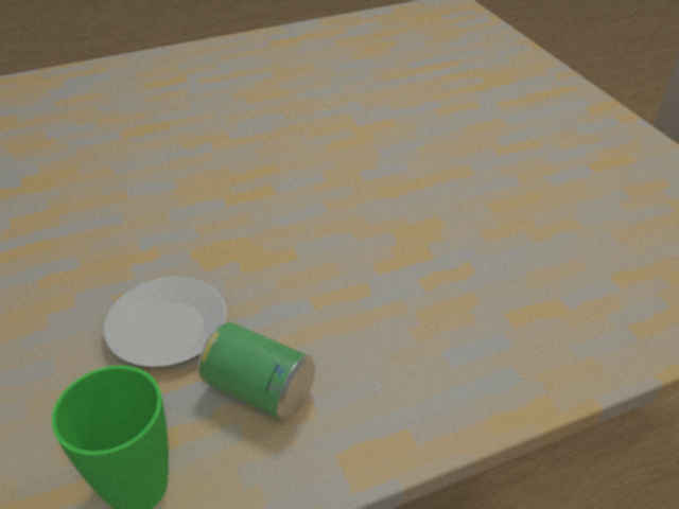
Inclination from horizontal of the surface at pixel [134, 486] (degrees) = 83 degrees
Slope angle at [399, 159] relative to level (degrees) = 0 degrees
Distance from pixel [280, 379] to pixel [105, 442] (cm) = 18 cm
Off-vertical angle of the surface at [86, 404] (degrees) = 4 degrees
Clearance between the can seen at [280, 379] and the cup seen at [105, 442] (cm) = 8 cm
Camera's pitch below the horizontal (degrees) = 42 degrees
